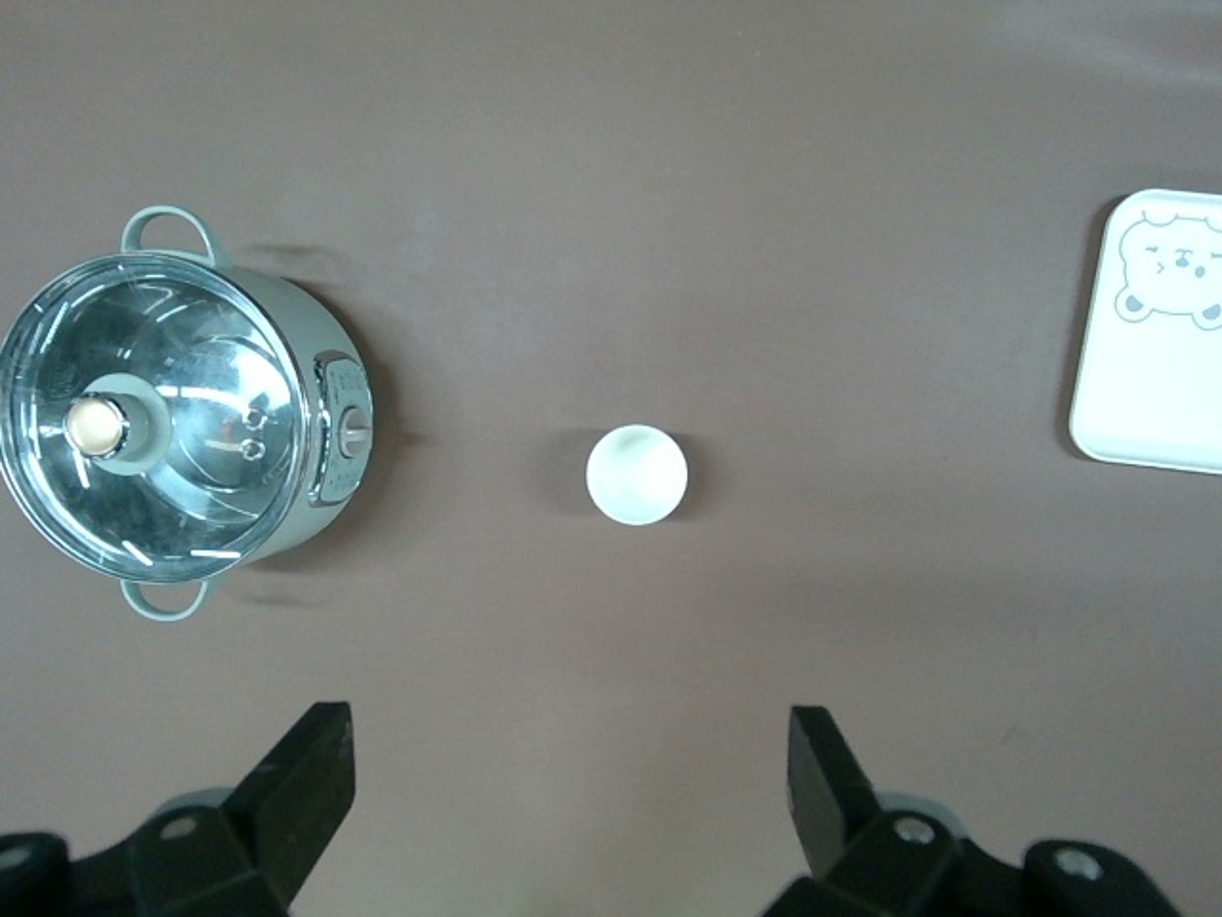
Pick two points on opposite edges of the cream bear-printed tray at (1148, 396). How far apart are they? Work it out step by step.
Real span ≈ 22.2 cm
Edge pixels: (1145, 191), (1145, 465)
Apparent span = 465 - 191 = 274 px
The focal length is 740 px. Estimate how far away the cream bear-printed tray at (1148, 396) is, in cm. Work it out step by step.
Distance from the camera = focal length * real span / apparent span = 740 * 22.2 / 274 = 60.0 cm
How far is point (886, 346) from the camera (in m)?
0.625
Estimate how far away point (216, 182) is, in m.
0.644
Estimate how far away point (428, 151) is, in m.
0.630
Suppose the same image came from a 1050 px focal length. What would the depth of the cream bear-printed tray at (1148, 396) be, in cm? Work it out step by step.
Distance from the camera = focal length * real span / apparent span = 1050 * 22.2 / 274 = 85.1 cm
